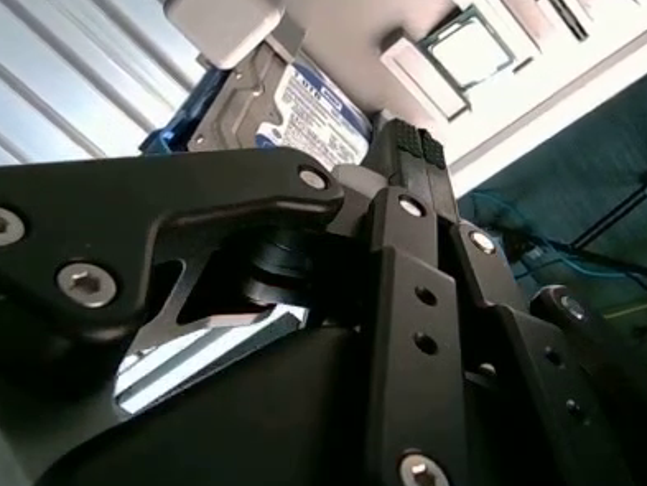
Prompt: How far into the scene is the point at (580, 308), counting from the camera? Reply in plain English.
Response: In this image, the depth of the point at (580, 308) is roughly 119mm.

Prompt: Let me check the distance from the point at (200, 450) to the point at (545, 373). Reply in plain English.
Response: The real-world distance between the point at (200, 450) and the point at (545, 373) is approximately 48mm.

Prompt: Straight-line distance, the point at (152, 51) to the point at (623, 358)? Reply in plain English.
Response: The distance from the point at (152, 51) to the point at (623, 358) is 327mm.

